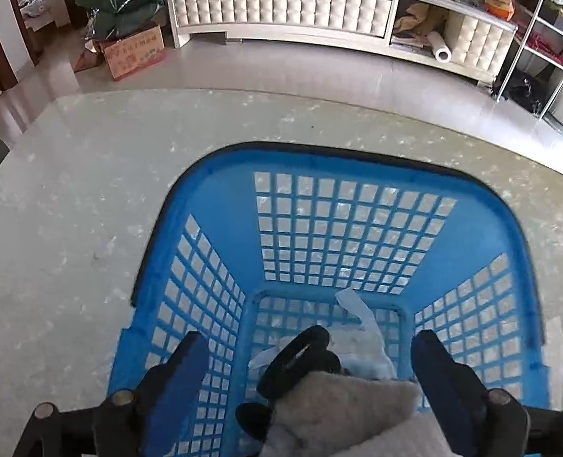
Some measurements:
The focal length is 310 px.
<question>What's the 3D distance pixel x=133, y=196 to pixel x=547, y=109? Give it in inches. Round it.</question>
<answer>83 inches</answer>
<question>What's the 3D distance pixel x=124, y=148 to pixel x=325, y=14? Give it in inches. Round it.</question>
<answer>54 inches</answer>
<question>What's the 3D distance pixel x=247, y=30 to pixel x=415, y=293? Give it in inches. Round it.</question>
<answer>65 inches</answer>
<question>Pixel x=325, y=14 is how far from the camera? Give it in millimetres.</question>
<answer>1264 millimetres</answer>
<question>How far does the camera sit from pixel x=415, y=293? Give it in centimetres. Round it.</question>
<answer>23 centimetres</answer>
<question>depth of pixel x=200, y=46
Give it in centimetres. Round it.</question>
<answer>145 centimetres</answer>
